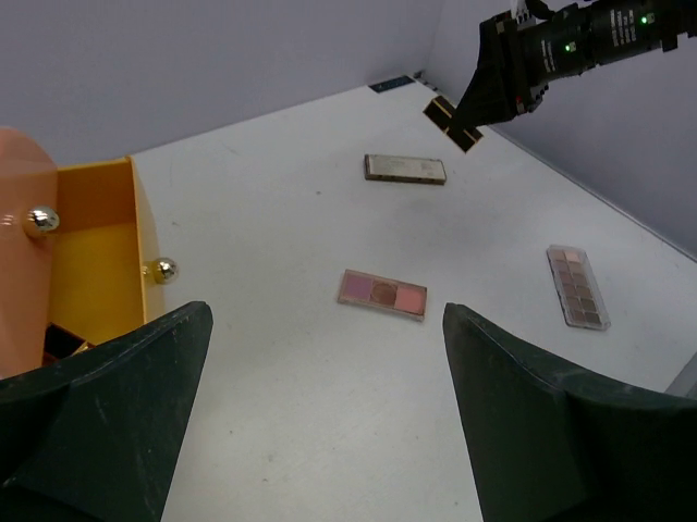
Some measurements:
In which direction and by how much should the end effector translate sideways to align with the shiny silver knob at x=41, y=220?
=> 18.8 centimeters to the left.
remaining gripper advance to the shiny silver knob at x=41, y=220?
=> 11.2 centimeters.
